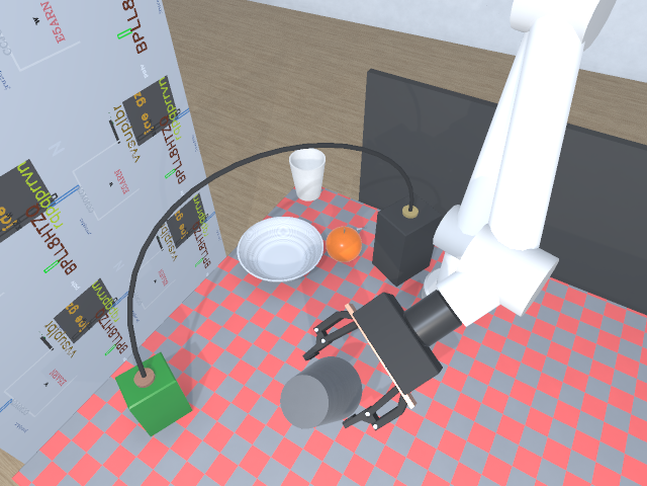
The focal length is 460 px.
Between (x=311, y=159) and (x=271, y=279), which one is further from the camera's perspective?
(x=311, y=159)

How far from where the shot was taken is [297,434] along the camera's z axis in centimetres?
64.9

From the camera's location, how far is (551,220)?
112.1 centimetres

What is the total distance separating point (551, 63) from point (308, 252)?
516mm

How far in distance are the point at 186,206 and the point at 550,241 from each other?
0.94 meters

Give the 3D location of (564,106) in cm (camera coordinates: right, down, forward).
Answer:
(24.0, -13.5, 46.0)

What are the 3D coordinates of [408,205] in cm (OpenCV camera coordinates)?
(14.1, -6.3, 76.4)

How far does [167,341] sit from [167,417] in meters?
0.14

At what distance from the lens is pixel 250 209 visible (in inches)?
73.66

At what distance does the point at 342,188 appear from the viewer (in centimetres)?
194.9

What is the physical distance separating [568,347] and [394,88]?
69.3 cm

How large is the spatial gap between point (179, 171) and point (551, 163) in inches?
35.47

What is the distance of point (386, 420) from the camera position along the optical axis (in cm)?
50.0

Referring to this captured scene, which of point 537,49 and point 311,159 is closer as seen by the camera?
point 537,49

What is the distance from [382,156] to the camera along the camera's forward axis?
640 millimetres

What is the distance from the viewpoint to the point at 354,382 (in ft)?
1.83

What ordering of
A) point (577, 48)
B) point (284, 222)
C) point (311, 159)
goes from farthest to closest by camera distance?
point (311, 159)
point (284, 222)
point (577, 48)

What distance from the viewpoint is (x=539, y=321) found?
2.524 ft

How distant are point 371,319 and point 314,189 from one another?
1.594ft

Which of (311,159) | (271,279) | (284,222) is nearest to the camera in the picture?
(271,279)

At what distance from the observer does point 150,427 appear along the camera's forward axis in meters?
0.63

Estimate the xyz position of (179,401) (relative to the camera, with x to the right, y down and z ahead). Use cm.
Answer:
(-19.8, 21.7, 63.4)

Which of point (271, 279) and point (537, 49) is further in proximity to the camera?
point (271, 279)
